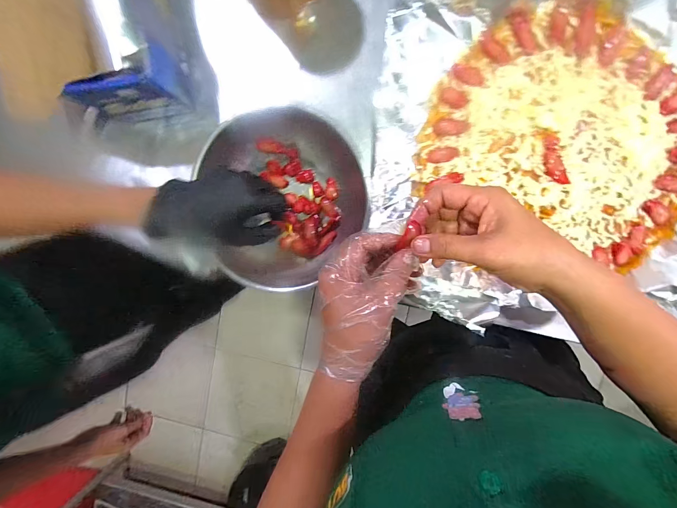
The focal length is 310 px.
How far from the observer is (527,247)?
0.219 m

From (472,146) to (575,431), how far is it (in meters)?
0.297

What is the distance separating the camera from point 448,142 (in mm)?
378

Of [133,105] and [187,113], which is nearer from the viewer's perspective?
[133,105]

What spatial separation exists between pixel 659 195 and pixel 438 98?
0.278 m

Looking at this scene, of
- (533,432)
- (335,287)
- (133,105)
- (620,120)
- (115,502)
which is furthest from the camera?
(115,502)

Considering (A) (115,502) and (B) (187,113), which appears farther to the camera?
(A) (115,502)

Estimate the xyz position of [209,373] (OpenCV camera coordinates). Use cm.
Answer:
(-61.6, 57.1, 149.2)

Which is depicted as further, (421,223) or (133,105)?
(133,105)

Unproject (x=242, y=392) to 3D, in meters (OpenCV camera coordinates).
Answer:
(-0.489, 0.706, 1.582)

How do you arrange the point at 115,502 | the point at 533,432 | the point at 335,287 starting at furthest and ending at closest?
the point at 115,502 > the point at 335,287 > the point at 533,432

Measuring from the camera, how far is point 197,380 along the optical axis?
146.8 cm

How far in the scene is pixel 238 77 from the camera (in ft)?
1.500

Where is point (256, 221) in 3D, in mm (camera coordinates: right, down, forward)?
(-109, -43, 414)

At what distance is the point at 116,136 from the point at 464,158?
0.489 meters

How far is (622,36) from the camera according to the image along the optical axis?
13.57 inches

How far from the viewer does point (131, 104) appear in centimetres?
40.7

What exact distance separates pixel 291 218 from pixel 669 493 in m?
0.407

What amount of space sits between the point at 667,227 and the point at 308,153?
0.446 m

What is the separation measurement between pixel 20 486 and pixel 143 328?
325 mm

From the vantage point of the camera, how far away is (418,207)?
0.266m

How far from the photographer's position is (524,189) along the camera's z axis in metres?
0.367

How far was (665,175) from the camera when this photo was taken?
35.6 cm
